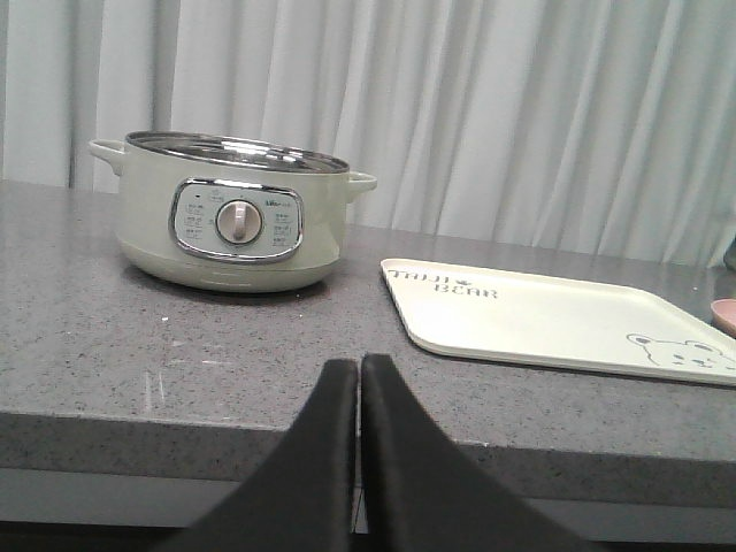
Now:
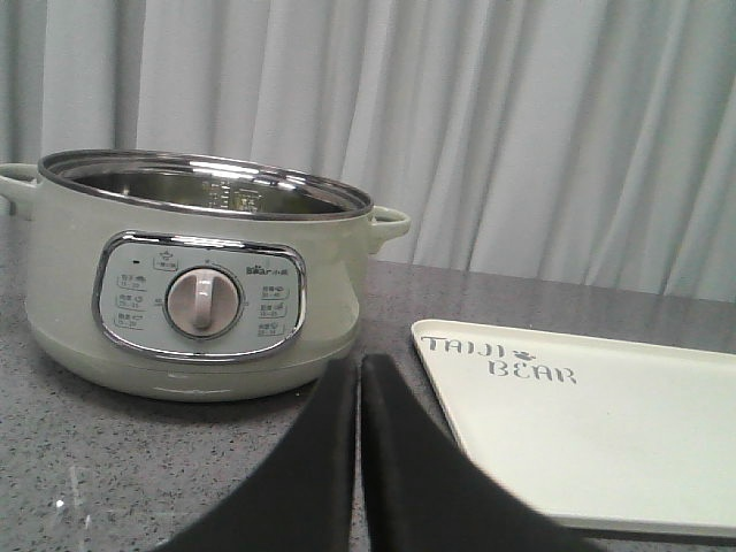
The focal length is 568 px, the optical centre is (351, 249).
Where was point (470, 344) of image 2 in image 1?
[425, 275]
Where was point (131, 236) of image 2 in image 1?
[193, 180]
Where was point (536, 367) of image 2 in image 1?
[469, 288]
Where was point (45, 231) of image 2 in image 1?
[134, 180]
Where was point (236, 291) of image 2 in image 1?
[259, 216]
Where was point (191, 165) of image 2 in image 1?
[222, 144]
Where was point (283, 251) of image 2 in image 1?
[288, 191]
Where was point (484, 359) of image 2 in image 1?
[433, 283]
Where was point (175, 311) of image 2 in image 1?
[222, 227]
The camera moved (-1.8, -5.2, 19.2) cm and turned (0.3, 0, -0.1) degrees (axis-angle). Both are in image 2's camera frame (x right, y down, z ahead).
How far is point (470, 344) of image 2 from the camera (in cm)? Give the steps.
In image 1: (425, 275)
Lens distortion: small
With the camera's turn undone = (425, 275) rotated by (-0.3, 0, 0.1) degrees = (425, 278)
Disparity in y = 278 - 344 = -66 px
Pixels from centre = 278 - 249 = 29 px
Depth = (focal length * move down - pixels from centre * move ahead) / disparity = (568 * (-5.2) - 29 * 19.2) / (-66) = (-2953.6 - 556.8) / (-66) = -3510.4 / (-66) = 53.2 cm
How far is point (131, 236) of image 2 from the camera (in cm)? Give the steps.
In image 1: (193, 180)
Lens distortion: small
With the camera's turn undone = (193, 180) rotated by (-0.3, 0, 0.1) degrees = (193, 183)
Disparity in x = 193 - 131 = 62 px
Pixels from centre = 193 - 351 = -158 px
Depth = (focal length * move right - pixels from centre * move ahead) / disparity = (568 * (-1.8) - (-158) * 19.2) / 62 = (-1022.4 - (-3033.6)) / 62 = 2011.2 / 62 = 32.4 cm
